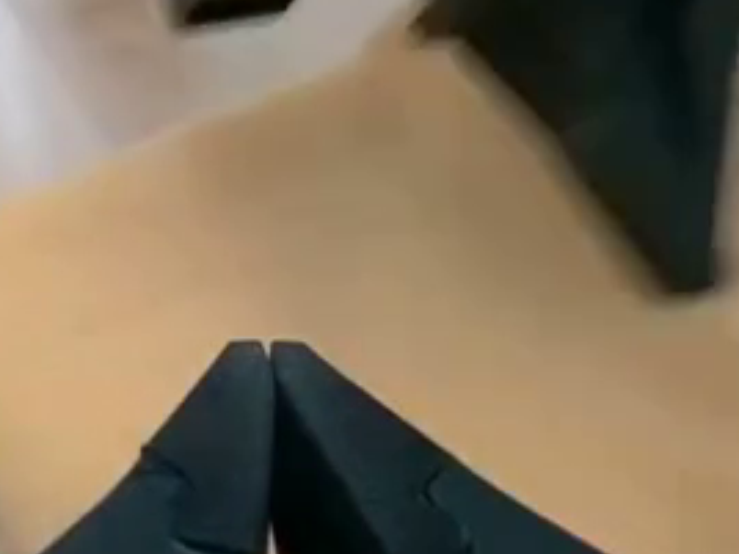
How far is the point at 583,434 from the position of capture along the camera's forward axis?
192mm

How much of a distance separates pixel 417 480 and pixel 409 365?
0.13 metres

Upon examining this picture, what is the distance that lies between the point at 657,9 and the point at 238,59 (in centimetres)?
16.2

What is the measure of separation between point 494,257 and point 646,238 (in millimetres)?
44

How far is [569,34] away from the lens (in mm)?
183

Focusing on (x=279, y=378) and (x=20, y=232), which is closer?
(x=279, y=378)

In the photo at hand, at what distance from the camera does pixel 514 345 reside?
0.21 meters

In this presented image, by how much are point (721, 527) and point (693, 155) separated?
0.07 metres

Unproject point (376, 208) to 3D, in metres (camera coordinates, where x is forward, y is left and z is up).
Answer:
(0.245, -0.001, 0.019)

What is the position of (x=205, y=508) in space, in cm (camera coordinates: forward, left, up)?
(6.5, 1.2, -1.7)

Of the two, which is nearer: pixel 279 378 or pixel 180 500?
pixel 180 500

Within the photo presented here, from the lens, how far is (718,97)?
188mm

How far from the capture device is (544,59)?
18.7 cm

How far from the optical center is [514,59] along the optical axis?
18.9cm

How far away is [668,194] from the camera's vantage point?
0.620ft

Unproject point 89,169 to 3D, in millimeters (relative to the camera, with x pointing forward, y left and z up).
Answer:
(262, 85, 33)

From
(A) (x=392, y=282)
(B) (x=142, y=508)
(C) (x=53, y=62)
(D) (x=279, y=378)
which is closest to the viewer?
(B) (x=142, y=508)

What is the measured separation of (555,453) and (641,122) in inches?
2.63

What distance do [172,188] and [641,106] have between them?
128mm

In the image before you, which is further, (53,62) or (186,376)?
(53,62)

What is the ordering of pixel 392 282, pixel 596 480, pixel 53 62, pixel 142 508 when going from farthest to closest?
pixel 53 62
pixel 392 282
pixel 596 480
pixel 142 508

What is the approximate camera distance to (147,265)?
0.751 ft

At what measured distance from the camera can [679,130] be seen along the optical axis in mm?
187
